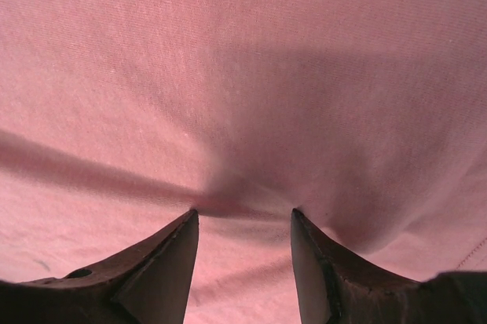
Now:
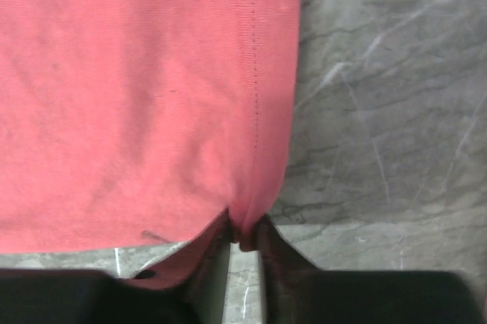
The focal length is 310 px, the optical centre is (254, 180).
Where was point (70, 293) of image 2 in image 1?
on the gripper
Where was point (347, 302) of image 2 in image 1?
on the gripper
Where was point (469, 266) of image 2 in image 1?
out of view
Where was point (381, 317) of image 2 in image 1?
on the gripper
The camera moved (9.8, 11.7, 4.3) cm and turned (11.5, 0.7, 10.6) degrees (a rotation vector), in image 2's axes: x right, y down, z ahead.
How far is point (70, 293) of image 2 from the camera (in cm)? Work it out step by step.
In image 1: it moves with the camera, so can't triangulate
Depth: about 3.2 cm
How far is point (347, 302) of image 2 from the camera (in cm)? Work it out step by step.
In image 1: it moves with the camera, so can't triangulate
Depth: about 3.2 cm
